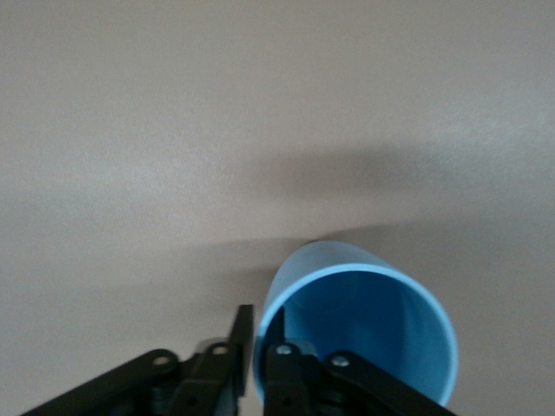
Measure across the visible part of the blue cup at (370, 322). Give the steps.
Physical span ≈ 7.5 cm
Opposite edges: (260, 320), (451, 324)
Span in the image = √((451 − 260)² + (324 − 320)²) = 191 px
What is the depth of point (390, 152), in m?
0.212
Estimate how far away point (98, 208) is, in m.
0.213
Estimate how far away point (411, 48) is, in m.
0.205
